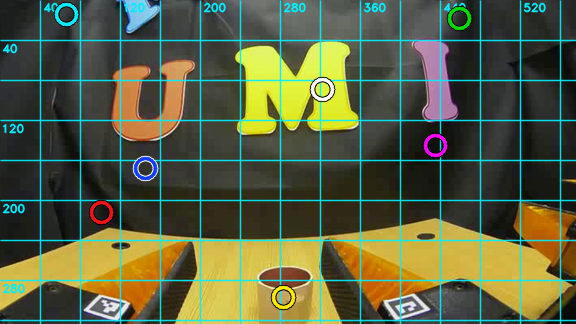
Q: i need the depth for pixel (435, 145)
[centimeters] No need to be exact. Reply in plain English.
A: That's 70 centimeters.
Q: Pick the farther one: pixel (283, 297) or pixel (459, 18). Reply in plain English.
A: Farther: pixel (459, 18)
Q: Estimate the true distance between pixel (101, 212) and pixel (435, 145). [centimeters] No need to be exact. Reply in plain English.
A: About 106 centimeters.
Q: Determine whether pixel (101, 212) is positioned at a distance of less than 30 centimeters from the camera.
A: no
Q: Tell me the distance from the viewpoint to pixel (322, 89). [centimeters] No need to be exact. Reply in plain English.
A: Estimated at 69 centimeters.
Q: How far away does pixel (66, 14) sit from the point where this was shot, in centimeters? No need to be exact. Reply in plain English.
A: Close to 51 centimeters.
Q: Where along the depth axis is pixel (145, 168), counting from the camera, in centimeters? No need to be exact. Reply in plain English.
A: Approximately 65 centimeters.
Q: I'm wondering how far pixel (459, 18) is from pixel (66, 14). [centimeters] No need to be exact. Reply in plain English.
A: Around 145 centimeters, point to point.
